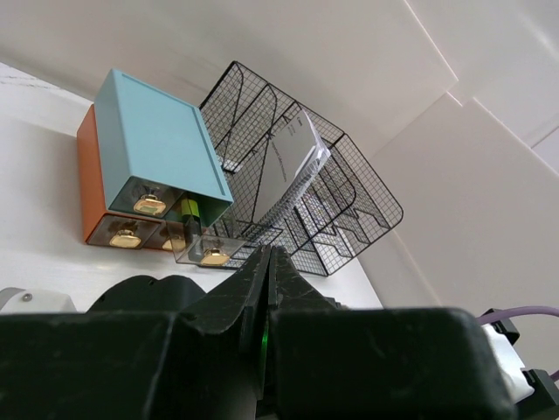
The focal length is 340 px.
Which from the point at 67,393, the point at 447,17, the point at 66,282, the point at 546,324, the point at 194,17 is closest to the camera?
the point at 67,393

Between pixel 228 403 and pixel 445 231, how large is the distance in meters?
0.969

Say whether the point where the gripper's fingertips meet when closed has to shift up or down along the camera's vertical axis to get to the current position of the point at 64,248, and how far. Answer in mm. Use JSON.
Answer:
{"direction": "down", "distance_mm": 28}

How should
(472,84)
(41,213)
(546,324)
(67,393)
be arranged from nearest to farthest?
1. (67,393)
2. (41,213)
3. (546,324)
4. (472,84)

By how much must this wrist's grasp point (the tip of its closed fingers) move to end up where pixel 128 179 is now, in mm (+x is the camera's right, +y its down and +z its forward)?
(-177, -58, 258)

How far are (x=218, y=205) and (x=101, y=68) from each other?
1.291 ft

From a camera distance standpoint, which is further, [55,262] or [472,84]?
[472,84]

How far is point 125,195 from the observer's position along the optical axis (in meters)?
0.424

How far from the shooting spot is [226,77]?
0.721 meters

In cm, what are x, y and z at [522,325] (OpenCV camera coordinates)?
(54.8, 25.0, 76.8)

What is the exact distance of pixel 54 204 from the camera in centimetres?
47.8

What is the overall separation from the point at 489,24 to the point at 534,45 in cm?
19.8

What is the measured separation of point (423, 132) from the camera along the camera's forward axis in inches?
40.75

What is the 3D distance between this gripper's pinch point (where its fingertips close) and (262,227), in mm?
528

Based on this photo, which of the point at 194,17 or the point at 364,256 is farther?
the point at 364,256

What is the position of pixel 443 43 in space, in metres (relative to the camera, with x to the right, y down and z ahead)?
(0.416, -0.441, 0.871)

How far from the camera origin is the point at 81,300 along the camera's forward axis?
0.422 meters

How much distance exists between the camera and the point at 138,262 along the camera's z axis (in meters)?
0.513

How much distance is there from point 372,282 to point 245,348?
1.017 m

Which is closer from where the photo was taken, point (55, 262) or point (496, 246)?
point (55, 262)

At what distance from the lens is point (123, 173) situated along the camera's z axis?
0.418 meters

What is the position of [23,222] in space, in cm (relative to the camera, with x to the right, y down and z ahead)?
(-33.1, 1.0, 43.2)

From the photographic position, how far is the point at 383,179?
1.091 meters

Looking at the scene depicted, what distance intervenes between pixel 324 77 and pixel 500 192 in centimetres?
53.0

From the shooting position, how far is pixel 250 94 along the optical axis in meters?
0.781

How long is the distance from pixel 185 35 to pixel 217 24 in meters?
0.067

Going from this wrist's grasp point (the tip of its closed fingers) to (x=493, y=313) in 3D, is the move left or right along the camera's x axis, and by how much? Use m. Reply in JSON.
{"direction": "right", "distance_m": 0.214}
